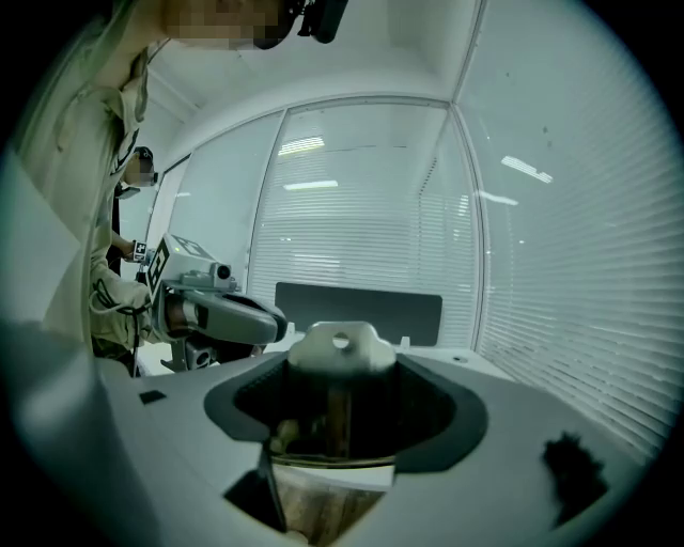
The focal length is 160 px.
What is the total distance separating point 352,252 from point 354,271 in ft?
0.283

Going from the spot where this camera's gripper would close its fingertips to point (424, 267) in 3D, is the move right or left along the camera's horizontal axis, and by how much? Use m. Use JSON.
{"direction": "right", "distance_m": 0.363}

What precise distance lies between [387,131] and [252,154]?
875mm

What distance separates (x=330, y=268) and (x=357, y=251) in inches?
5.58

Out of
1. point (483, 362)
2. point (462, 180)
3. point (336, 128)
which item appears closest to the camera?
point (483, 362)

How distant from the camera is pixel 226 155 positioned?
925 millimetres

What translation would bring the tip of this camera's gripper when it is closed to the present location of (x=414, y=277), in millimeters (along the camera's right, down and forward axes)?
(313, -23, 558)

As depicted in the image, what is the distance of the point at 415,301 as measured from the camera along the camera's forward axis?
25.20 inches

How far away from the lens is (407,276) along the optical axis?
0.669 meters

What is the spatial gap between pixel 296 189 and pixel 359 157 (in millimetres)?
371

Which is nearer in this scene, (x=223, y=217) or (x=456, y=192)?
(x=456, y=192)

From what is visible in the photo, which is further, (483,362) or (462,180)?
(462,180)

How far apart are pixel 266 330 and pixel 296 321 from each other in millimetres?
652

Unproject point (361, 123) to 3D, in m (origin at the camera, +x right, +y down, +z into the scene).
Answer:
(0.109, -0.870, 0.758)

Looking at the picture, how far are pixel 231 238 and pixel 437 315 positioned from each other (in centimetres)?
115.7

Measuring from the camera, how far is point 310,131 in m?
0.805

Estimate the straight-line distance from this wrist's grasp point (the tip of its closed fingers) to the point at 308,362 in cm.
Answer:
2.6

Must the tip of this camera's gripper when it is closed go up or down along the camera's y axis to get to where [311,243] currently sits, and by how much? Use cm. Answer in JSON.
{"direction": "up", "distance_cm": 18.1}

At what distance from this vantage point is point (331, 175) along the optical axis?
756 mm

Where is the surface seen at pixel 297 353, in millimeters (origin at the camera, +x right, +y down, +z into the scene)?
(-26, 48, 86)

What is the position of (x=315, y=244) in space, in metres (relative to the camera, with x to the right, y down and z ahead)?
(-0.128, -0.122, 0.741)

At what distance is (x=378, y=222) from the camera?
0.703 metres

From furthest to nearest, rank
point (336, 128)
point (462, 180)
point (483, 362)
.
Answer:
point (336, 128) → point (462, 180) → point (483, 362)

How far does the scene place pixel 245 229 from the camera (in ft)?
2.717

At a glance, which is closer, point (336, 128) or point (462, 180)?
point (462, 180)

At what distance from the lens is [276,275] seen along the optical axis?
2.502ft

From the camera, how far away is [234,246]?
2.732ft
